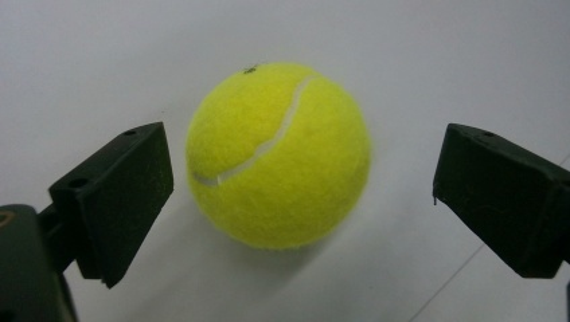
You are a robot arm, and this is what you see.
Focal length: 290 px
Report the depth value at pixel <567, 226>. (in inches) 2.4 inches.
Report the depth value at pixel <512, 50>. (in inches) 7.1 inches.
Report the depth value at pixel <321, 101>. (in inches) 3.2 inches.
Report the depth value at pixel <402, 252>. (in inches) 5.2 inches.
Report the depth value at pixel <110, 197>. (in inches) 2.6 inches.
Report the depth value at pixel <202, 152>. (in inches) 3.3 inches.
